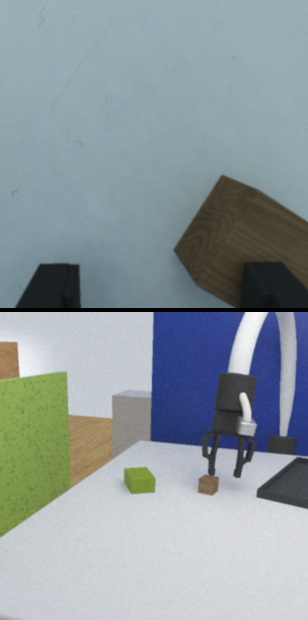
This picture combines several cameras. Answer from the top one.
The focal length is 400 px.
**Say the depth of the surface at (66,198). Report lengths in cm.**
13.2 centimetres from the camera.

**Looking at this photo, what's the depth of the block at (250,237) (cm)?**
11.0 centimetres.

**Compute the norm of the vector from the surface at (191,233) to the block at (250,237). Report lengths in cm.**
About 2.7 centimetres, straight-line.

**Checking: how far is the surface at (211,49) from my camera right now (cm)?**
Around 13.5 centimetres.

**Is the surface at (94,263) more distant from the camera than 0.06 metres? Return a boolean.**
True

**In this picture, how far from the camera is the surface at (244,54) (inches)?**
Roughly 5.4 inches from the viewpoint.

